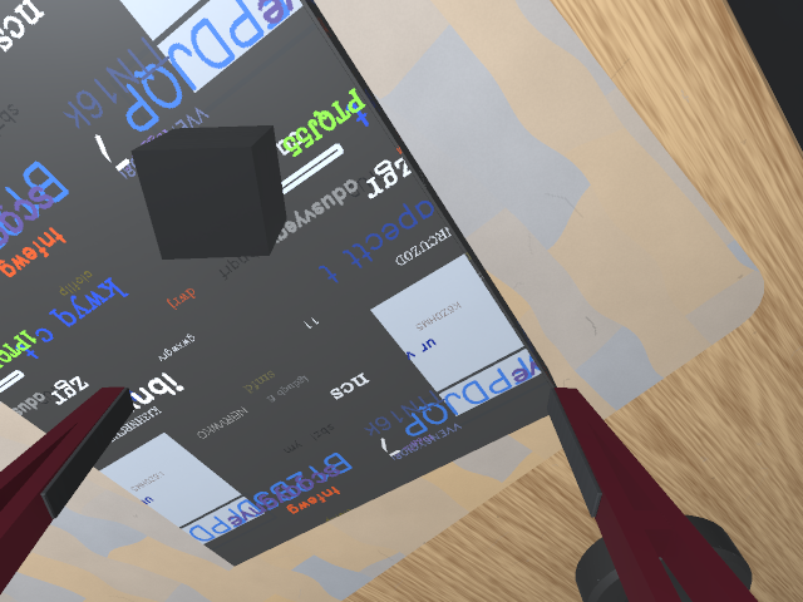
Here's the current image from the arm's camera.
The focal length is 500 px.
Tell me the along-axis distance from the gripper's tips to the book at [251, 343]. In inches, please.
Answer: About 2.9 in.
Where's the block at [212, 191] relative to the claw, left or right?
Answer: For the block at [212, 191], it's left.
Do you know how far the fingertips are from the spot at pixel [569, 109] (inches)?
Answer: The fingertips are 4.9 in from the spot at pixel [569, 109].
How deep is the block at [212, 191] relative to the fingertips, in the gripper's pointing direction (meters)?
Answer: I'd say 0.043 m.
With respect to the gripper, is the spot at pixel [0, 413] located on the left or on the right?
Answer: Left, no doubt.
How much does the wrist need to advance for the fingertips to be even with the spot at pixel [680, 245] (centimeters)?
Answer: About 10.1 cm, forward only.
